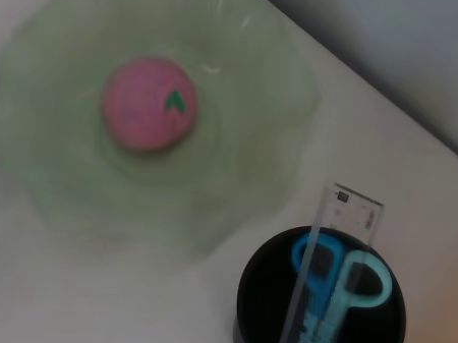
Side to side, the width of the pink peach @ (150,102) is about 0.06 m.
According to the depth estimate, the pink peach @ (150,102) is 0.41 m from the camera.
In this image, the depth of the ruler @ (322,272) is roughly 0.32 m.
